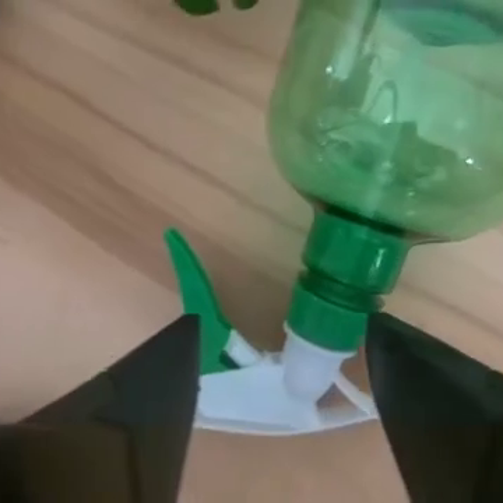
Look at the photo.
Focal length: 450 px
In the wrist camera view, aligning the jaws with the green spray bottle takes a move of 4 cm to the right and 6 cm up.
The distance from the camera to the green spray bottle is 12 cm.
